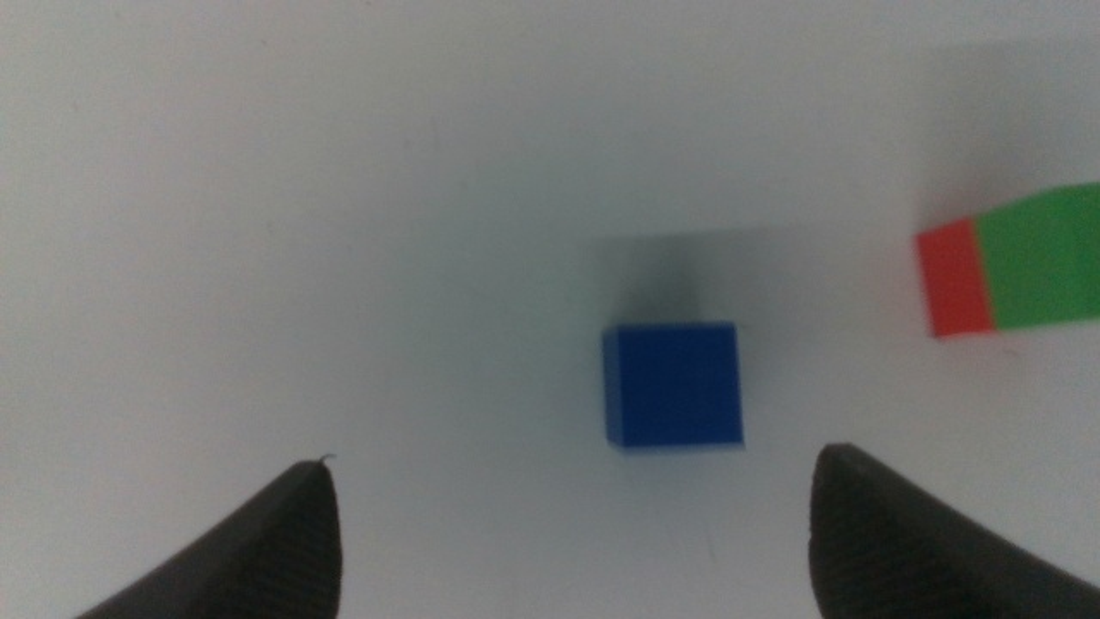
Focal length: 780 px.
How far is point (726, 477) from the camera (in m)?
0.372
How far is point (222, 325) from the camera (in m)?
0.359
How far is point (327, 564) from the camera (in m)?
0.113
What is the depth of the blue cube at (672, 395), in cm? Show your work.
Actual span ≈ 5.1 cm
Opposite edges: (669, 323), (675, 447)
Span in pixels = √((675 - 669)² + (447 - 323)²) = 124 px
Depth = focal length × actual span / span in pixels = 780 × 5.1 / 124 = 32.1 cm
